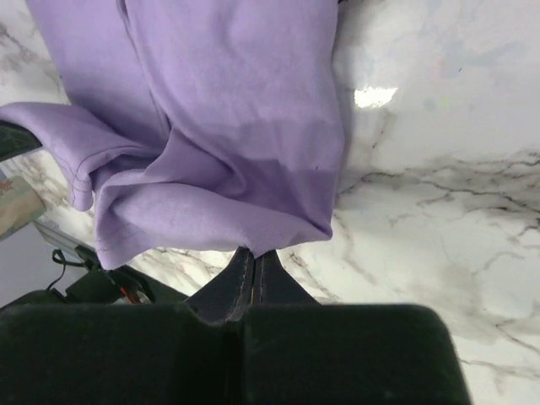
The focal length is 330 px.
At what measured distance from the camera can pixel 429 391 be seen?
29mm

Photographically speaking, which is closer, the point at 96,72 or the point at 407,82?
the point at 407,82

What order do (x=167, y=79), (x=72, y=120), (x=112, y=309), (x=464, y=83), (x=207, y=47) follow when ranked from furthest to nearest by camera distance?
(x=72, y=120) > (x=167, y=79) > (x=207, y=47) > (x=464, y=83) > (x=112, y=309)

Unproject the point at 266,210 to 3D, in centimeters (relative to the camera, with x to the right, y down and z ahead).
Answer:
(-0.3, 0.3, 15.2)

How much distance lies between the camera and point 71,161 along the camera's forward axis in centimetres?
19.6

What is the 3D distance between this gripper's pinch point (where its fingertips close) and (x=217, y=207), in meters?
0.03

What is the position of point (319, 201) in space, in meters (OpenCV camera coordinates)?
(0.024, -0.002, 0.168)

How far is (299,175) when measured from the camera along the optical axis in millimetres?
166

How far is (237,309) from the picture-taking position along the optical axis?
0.249 feet

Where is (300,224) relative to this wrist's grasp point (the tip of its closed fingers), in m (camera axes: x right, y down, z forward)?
(0.020, -0.010, 0.010)

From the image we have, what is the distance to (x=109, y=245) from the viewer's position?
187 mm

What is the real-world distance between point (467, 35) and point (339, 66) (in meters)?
0.05

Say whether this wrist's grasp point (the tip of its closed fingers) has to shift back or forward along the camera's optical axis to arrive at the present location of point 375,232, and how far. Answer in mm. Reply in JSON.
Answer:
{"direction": "forward", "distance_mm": 23}

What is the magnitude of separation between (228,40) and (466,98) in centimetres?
9.7

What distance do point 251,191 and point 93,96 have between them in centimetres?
15.2

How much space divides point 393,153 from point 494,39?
0.05 m

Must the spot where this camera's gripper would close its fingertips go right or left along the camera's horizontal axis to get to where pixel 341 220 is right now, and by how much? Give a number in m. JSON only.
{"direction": "right", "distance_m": 0.044}

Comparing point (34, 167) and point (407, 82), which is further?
point (34, 167)

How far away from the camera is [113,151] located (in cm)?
19.9

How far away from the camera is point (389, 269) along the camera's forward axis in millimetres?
181

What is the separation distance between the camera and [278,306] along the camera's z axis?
0.03 metres

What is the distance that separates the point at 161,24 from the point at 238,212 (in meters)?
0.10

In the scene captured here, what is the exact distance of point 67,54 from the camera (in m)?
0.23

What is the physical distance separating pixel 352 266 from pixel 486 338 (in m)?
0.08

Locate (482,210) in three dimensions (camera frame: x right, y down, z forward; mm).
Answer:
(85, 3, 134)

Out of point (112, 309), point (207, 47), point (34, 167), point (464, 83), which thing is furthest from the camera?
point (34, 167)

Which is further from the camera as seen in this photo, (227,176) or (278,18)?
(227,176)
